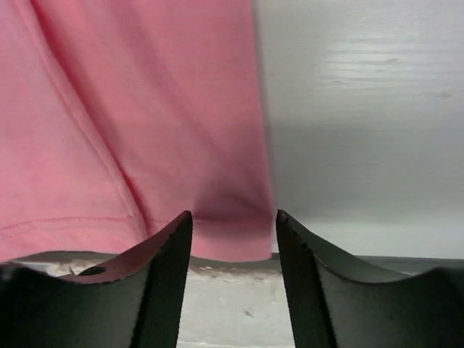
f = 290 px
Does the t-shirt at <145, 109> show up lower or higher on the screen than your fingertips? higher
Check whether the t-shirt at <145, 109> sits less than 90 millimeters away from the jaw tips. yep
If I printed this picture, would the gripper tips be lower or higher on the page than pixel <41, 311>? higher
